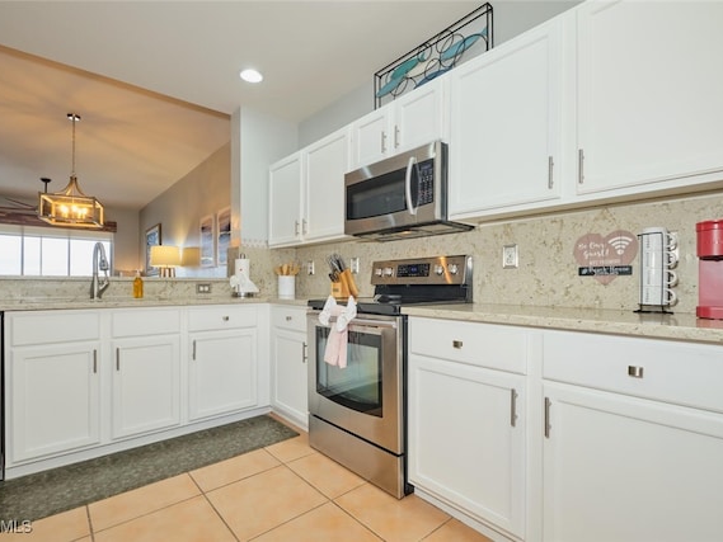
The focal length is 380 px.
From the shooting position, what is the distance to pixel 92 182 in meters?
5.90

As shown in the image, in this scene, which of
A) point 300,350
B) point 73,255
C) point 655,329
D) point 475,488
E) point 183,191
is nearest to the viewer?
point 655,329

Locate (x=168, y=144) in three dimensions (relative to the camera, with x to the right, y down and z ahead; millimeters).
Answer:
(-2294, -1505, 4386)

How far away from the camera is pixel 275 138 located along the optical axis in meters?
3.35

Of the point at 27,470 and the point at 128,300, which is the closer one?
the point at 27,470

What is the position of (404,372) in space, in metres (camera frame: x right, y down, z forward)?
(0.20, 0.47, 1.73)

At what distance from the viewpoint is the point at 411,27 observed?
87.7 inches

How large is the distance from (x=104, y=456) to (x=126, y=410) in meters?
0.27

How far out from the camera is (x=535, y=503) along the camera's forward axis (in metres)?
1.30

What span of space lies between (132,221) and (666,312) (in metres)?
8.82

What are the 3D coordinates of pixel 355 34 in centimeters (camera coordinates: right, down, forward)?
(-4, -145, 230)

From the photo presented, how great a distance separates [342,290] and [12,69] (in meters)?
3.07

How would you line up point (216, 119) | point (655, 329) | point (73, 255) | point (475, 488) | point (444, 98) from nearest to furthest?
1. point (655, 329)
2. point (475, 488)
3. point (444, 98)
4. point (216, 119)
5. point (73, 255)

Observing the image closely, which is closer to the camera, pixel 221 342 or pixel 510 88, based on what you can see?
pixel 510 88

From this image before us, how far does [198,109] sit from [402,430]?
3.37 metres

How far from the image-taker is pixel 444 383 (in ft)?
5.22

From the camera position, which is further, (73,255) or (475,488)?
(73,255)

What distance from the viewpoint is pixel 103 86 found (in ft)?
10.1

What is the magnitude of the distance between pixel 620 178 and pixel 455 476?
4.26 ft

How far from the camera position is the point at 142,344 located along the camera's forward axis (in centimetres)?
225

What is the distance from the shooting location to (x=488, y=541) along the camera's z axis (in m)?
1.47

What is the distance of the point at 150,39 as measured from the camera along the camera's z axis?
2.28 m

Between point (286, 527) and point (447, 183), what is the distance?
67.1 inches
